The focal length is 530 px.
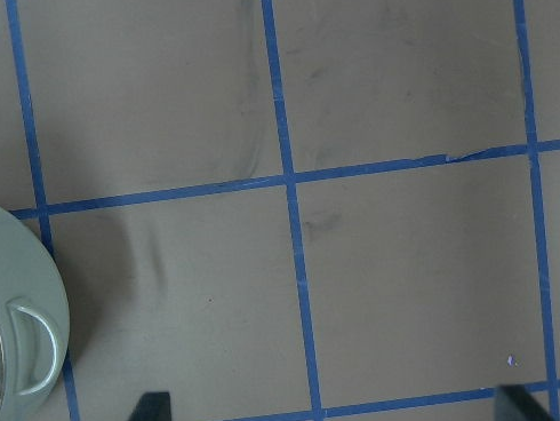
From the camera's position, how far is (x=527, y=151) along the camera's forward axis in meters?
0.502

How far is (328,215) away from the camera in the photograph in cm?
51.4

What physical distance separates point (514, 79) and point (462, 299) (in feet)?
0.715

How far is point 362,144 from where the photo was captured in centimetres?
50.6

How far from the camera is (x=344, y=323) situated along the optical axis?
1.719 feet

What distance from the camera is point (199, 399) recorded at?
21.09 inches

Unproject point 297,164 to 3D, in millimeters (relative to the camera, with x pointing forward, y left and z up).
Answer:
(509, -17, 45)

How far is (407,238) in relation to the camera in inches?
20.22

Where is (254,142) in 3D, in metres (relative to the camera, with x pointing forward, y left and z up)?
(0.508, 0.025, 0.066)

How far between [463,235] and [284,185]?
0.182 meters

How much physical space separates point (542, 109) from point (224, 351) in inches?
15.31

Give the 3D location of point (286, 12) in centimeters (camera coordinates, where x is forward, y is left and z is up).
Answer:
(49.5, -0.6, 18.7)

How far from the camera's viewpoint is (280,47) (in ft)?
1.636

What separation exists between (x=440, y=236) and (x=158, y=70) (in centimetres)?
31.6

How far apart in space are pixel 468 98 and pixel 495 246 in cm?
14.6

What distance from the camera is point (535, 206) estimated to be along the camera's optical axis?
50.7cm

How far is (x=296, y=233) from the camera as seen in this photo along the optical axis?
0.516 m

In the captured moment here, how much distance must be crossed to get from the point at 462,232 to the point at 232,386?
27.4 cm
